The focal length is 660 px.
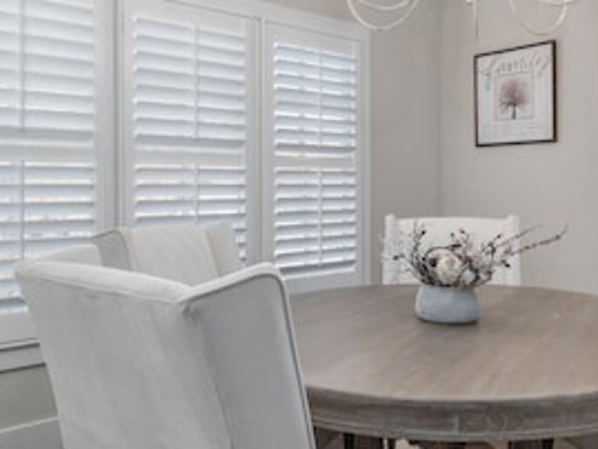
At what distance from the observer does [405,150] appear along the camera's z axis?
13.1 feet

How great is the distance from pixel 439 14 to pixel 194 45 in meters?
1.79

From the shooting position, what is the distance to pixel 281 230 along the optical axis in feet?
11.4

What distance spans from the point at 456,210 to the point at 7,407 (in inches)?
104

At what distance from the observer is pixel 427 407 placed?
3.74 feet

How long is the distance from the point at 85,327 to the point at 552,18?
10.9ft

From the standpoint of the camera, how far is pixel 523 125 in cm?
367

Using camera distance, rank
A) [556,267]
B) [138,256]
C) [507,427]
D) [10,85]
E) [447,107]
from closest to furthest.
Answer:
[507,427] → [138,256] → [10,85] → [556,267] → [447,107]

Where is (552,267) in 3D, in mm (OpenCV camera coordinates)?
(1430, 243, 3532)

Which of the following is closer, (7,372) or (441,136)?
(7,372)

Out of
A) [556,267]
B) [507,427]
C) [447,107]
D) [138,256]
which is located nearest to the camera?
[507,427]

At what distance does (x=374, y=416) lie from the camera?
3.88ft

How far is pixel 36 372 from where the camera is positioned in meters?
2.85

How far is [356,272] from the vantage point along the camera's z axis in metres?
3.77

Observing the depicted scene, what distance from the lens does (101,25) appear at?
2.89m

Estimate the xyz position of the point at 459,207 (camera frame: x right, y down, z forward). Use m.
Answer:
(1.04, -0.11, 4.10)

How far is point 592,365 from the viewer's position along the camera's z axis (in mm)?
1286

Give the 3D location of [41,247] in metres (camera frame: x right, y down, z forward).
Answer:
(-0.99, 0.08, 2.78)

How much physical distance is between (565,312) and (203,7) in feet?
7.25

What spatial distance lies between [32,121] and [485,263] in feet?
6.23

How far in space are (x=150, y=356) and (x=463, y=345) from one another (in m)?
0.80

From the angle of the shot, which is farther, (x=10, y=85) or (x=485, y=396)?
(x=10, y=85)

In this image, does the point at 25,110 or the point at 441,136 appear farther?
the point at 441,136
